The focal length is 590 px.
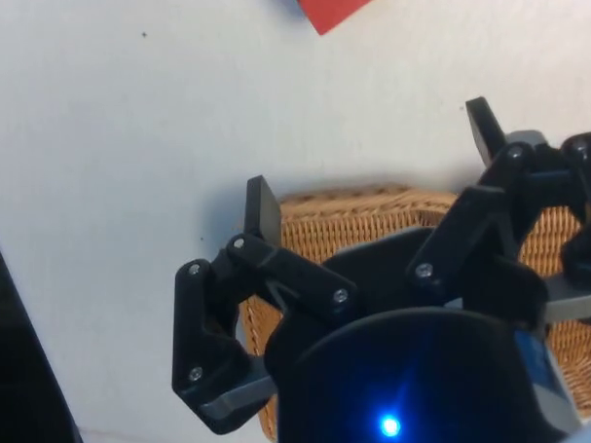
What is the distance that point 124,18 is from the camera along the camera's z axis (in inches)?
17.01

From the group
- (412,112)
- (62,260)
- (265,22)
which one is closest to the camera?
(265,22)

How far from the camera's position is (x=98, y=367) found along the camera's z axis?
0.625 m

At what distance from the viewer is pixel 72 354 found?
2.013ft

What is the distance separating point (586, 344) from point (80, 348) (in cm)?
52.8

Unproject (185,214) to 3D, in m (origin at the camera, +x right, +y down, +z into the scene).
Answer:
(-0.098, -0.006, 0.526)

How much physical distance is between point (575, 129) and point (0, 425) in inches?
55.41

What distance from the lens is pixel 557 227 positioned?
53.9 centimetres

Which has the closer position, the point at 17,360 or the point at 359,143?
the point at 359,143

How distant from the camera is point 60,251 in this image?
54.2 cm

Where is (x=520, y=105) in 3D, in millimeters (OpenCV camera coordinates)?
(181, -93, 482)

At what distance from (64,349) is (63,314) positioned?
48 mm

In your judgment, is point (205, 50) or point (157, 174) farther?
point (157, 174)

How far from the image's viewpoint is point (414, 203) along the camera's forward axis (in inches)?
18.05

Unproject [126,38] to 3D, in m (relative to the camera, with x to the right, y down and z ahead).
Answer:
(-0.124, -0.134, 0.440)

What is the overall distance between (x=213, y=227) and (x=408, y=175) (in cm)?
17.9

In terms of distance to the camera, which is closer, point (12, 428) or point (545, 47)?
point (545, 47)

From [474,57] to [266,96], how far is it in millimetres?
162

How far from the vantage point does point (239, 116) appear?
47.7 centimetres

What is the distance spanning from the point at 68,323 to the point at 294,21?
367 mm

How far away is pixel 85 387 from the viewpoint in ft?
2.103

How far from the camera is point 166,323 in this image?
59.5 cm

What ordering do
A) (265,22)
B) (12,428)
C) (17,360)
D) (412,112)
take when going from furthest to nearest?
(17,360) → (12,428) → (412,112) → (265,22)
